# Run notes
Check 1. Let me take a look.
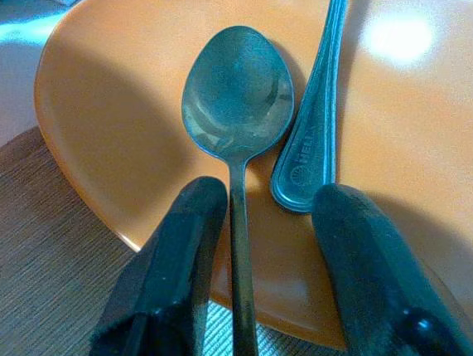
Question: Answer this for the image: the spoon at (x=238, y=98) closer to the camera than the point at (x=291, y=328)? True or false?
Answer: False

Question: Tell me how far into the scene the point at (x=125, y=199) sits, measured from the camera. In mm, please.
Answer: 112 mm

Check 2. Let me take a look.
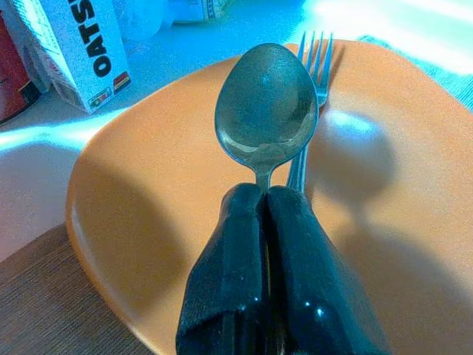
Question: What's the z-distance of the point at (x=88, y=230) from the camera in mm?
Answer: 145 mm

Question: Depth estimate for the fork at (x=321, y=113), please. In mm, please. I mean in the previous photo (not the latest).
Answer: 121 mm

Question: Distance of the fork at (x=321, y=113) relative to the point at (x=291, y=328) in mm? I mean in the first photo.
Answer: 72 mm

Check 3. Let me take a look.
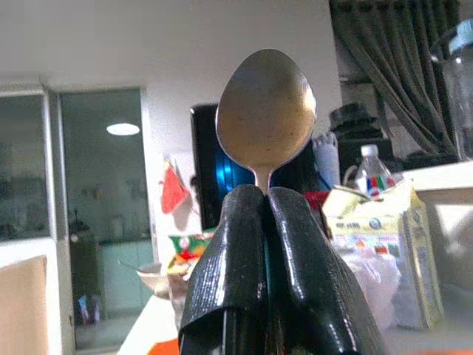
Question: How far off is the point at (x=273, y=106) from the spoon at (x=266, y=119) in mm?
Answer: 7 mm

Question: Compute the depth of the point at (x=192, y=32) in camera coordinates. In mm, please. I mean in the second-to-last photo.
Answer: 278 mm

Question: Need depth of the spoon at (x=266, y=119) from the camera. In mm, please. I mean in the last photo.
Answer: 133 mm

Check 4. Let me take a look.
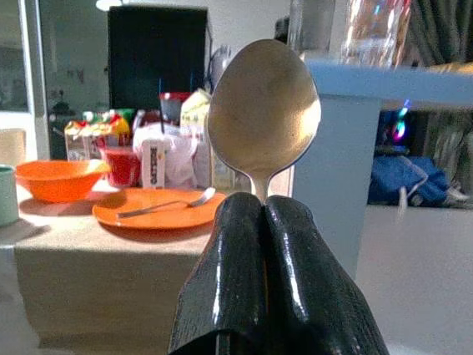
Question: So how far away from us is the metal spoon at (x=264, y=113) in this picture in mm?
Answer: 133 mm

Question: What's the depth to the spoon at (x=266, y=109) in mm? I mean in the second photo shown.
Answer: 129 mm

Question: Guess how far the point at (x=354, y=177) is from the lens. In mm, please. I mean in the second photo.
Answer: 168 mm

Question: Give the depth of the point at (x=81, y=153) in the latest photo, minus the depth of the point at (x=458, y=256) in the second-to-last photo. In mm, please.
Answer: 344 mm

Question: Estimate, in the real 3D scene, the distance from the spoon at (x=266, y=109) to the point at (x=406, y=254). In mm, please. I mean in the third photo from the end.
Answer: 91 mm

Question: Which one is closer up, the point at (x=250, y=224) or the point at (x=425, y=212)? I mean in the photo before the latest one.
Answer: The point at (x=250, y=224)

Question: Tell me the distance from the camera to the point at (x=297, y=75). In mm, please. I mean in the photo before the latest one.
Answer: 135 mm

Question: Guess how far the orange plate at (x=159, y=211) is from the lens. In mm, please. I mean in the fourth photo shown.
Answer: 568 mm

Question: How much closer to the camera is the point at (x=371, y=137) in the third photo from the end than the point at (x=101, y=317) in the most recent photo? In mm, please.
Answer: 258 mm

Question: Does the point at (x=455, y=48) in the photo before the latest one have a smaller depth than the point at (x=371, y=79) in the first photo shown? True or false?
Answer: False

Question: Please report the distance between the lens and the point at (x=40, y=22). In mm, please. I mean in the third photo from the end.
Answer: 165 mm

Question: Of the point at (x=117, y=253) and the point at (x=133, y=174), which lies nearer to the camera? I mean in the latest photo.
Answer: The point at (x=117, y=253)

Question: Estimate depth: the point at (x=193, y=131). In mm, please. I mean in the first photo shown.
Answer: 128 mm

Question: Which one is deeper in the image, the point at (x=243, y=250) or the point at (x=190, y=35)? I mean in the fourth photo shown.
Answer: The point at (x=190, y=35)

